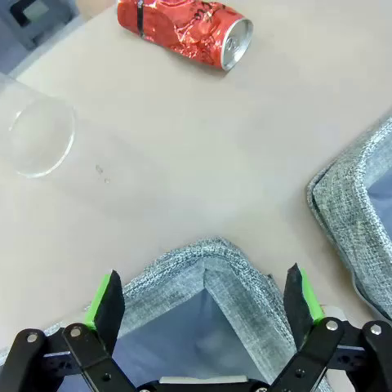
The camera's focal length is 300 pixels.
- the crushed red can at pixel 183,31 camera depth: 23 cm
- depth at the spot at pixel 76,51: 28 cm
- closer to viewer the spot at pixel 15,190 vs the spot at pixel 358,173: The spot at pixel 358,173
- the spot at pixel 65,96 camera range: 28 cm
- the spot at pixel 320,316 depth: 10 cm
- the spot at pixel 140,256 z distance from camera: 25 cm
